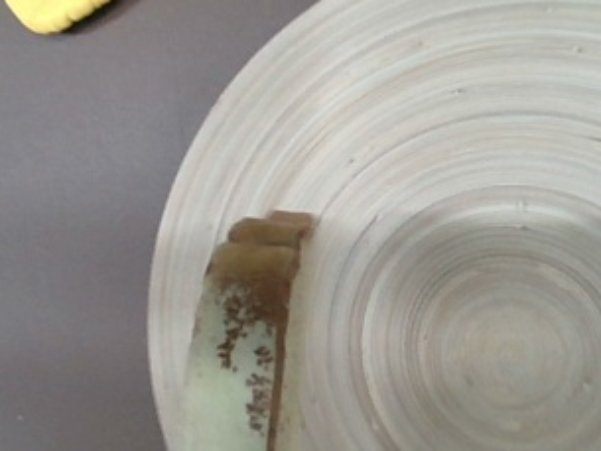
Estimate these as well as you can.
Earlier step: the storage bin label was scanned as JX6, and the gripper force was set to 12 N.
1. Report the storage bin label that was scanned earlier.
JX6
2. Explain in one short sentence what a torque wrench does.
It tightens a nut or bolt to a chosen torque.
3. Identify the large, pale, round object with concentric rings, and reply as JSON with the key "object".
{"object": "plate or shallow bowl"}
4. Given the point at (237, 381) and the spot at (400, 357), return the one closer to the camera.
The point at (237, 381), by the look of it.
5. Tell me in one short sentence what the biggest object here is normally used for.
It is normally used for holding or serving food.
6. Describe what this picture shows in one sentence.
A pale round plate or shallow bowl with concentric rings sits on a grey surface, with a pale green, brown-tipped object over it and part of something yellow in the top left corner.
